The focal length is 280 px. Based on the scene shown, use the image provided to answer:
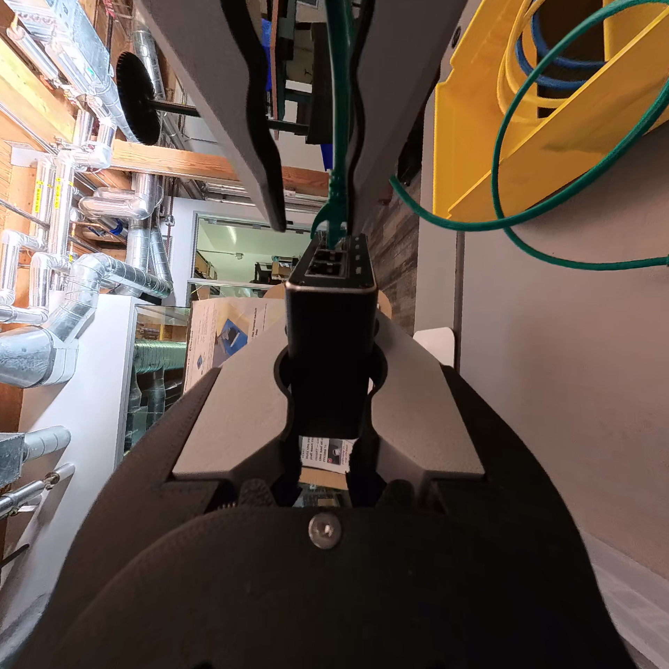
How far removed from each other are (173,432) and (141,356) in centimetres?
422.3

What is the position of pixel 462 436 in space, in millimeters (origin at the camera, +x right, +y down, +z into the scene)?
(32, 26, 71)

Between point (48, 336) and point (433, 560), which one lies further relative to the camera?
point (48, 336)

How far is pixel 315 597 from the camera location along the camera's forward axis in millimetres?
43

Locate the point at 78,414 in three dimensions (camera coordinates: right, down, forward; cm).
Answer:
(-219.5, 68.2, 240.4)

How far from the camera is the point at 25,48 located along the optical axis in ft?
6.098

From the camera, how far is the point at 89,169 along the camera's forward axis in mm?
2590

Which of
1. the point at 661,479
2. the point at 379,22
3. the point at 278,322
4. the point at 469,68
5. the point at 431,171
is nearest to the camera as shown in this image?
the point at 379,22

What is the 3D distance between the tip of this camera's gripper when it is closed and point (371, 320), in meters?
0.069

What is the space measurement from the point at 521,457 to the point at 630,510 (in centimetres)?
28.3

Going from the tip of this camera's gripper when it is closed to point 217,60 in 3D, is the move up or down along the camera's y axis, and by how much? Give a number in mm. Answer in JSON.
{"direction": "up", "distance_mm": 53}

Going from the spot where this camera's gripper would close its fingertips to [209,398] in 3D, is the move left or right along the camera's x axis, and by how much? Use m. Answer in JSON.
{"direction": "left", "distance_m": 0.036}

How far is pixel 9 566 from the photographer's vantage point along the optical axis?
7.447 feet

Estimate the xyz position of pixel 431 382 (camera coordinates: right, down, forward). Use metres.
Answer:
(0.030, 0.015, 0.087)

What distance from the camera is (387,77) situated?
0.070 m

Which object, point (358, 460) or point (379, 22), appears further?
point (358, 460)

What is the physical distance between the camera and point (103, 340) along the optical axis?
246.6 centimetres

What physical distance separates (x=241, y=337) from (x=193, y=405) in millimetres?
455

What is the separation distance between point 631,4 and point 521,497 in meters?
0.327

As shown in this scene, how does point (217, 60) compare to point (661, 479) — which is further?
point (661, 479)

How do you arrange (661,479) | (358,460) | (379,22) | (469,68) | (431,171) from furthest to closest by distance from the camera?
(431,171) → (469,68) → (661,479) → (358,460) → (379,22)

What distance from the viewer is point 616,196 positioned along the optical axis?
257 mm

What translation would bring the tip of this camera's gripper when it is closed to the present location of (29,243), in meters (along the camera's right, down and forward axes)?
(-2.353, -0.692, 2.016)

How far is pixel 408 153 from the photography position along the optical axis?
235.5 centimetres

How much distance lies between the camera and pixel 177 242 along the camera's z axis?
3.846 m

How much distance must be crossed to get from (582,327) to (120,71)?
217.8 centimetres

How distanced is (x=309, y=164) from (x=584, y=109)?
17.211 feet
